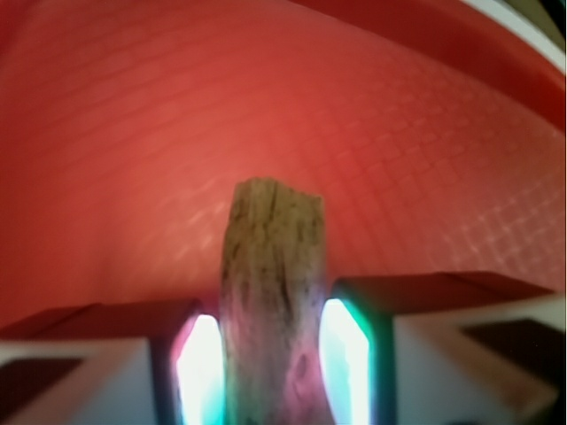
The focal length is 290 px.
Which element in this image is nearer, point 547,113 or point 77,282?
point 77,282

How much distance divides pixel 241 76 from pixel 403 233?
8.7 cm

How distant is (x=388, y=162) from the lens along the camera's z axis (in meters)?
0.113

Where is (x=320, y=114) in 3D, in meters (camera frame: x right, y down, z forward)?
(0.020, -0.039, 0.112)

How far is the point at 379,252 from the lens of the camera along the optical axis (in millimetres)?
110

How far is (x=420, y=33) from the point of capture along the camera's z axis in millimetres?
117

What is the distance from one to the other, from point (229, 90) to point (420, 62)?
83 millimetres

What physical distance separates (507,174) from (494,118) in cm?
2.6

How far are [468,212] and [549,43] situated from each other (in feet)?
0.380

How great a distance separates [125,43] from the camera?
10.7cm

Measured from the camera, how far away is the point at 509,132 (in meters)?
0.122

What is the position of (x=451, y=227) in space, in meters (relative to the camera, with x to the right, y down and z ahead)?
(0.073, 0.004, 0.114)

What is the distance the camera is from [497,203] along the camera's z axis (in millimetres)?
117

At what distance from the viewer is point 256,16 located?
114 millimetres

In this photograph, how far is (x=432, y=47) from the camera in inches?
4.69

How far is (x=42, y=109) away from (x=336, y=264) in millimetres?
123

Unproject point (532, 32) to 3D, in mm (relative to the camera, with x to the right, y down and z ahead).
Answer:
(140, -98, 132)

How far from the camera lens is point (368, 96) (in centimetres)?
11.5

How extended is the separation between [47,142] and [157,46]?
0.177 feet
